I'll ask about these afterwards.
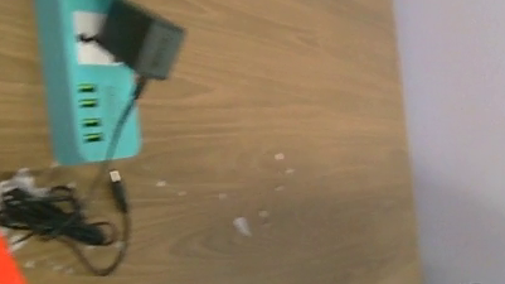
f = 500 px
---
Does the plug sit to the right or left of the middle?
Left.
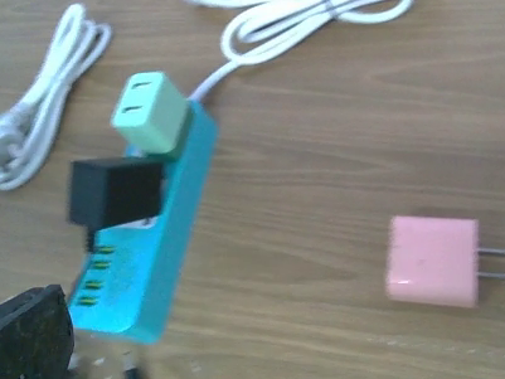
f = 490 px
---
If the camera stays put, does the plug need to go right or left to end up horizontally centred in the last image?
Right.
